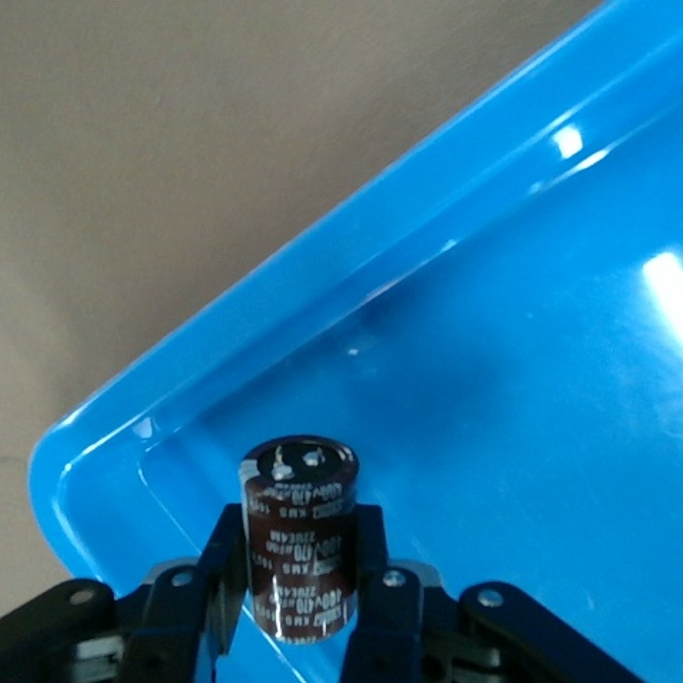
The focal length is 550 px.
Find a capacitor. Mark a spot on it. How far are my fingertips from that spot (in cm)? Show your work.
Where the fingertips would meet: at (301, 556), depth ≈ 16.4 cm
Capacitor: at (298, 537), depth ≈ 13.0 cm
Forward = object depth - fingertip depth = 13.0 - 16.4 = -3.4 cm
Right of the fingertips ≈ 0.1 cm
Down from the fingertips ≈ -1.7 cm
Distance = √(forward² + right² + down²) = √((-3.4)² + 0.1² + (-1.7)²) = 3.8 cm
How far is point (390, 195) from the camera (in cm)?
11.3
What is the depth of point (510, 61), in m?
0.130
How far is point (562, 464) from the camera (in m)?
0.153
